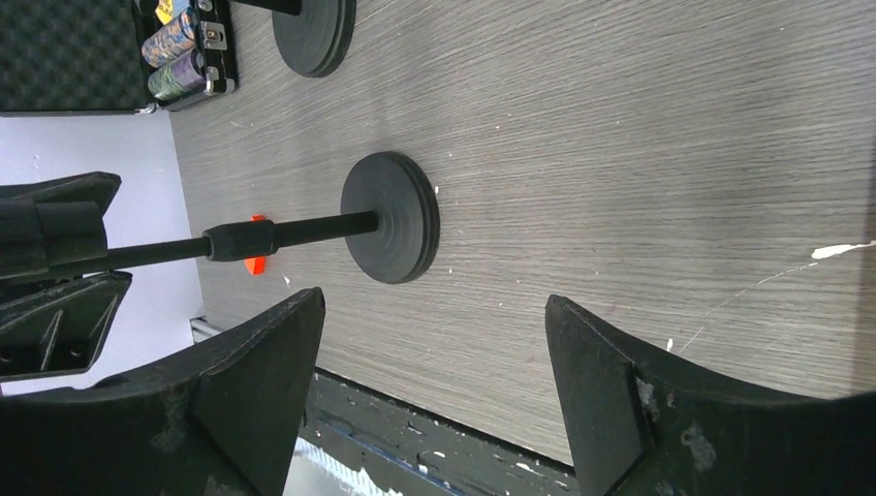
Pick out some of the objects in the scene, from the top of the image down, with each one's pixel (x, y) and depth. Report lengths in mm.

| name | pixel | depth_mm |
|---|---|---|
| cylindrical can | [177, 37] | 517 |
| black round-base stand | [313, 37] | 378 |
| black foam-lined case | [65, 57] | 606 |
| cylindrical can | [183, 75] | 525 |
| black round-base stand | [404, 245] | 347 |
| small orange object | [255, 266] | 559 |

